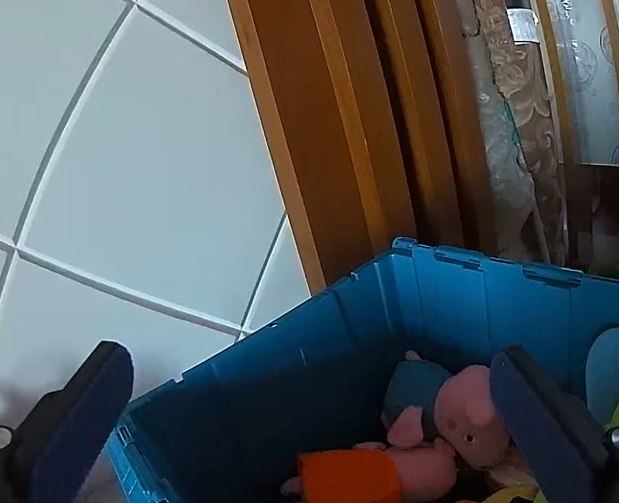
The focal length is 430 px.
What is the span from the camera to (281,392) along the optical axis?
0.46m

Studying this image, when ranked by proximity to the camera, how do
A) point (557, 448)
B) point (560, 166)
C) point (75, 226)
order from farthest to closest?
point (560, 166) → point (75, 226) → point (557, 448)

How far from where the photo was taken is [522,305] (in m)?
0.41

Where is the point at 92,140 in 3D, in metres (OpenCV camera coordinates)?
(-0.322, -0.160, 0.567)

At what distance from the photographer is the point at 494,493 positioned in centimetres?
37.4

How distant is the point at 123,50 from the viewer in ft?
1.86

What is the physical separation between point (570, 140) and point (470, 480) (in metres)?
1.10

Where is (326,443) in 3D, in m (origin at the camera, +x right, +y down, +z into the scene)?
(0.020, 0.237, 0.497)

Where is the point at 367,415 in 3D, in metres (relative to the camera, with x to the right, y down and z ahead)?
(0.075, 0.213, 0.532)

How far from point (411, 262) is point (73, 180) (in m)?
0.48

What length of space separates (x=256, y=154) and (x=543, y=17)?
3.116 feet

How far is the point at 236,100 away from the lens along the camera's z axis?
0.70 meters

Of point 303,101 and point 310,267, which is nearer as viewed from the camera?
point 303,101

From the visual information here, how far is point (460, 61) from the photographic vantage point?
0.82m

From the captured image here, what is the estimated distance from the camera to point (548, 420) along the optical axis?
0.264 ft

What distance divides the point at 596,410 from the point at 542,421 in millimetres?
316

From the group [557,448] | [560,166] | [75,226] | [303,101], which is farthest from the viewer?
[560,166]

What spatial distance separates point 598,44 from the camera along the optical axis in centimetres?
94.1

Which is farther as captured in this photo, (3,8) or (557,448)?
(3,8)

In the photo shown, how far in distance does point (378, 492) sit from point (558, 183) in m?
0.99

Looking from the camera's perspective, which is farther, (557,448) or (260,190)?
(260,190)

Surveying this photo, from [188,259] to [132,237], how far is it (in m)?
0.10

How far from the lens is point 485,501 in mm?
369
